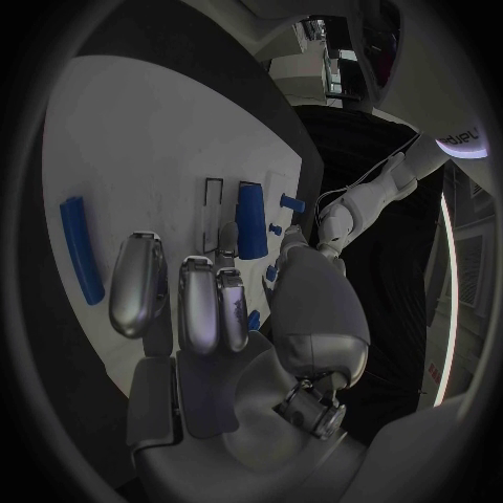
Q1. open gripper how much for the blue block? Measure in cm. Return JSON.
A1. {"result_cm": 3.0}

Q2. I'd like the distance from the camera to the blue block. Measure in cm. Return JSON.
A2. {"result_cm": 14.1}

